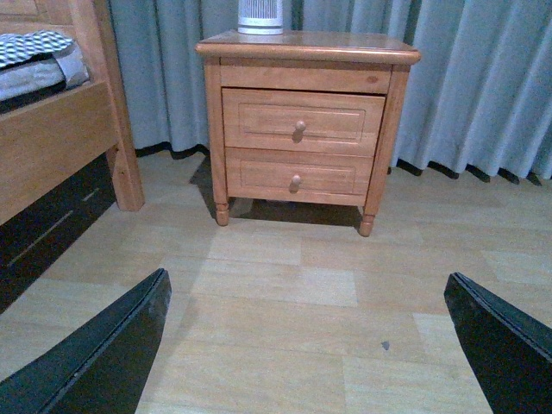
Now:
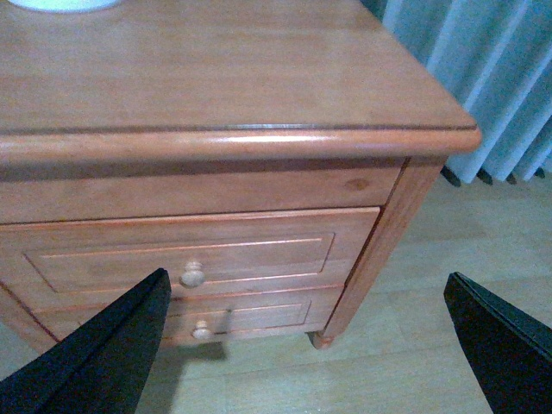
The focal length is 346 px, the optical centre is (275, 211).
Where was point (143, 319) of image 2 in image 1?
on the gripper
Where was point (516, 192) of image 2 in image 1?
out of view
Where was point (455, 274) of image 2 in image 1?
on the gripper
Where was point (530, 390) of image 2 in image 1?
on the gripper
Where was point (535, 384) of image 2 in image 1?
on the gripper
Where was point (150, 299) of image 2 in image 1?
on the gripper
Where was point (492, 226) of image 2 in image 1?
out of view
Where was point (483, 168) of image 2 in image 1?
out of view
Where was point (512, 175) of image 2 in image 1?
out of view
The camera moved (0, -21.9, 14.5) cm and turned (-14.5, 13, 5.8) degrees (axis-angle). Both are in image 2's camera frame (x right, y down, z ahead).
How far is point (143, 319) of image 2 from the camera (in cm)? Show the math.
Same point in image 1: it moves with the camera, so can't triangulate
Depth by eye ~ 8.4 cm
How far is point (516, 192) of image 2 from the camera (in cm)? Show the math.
Same point in image 1: out of view, so can't triangulate
Depth by eye ~ 99.6 cm
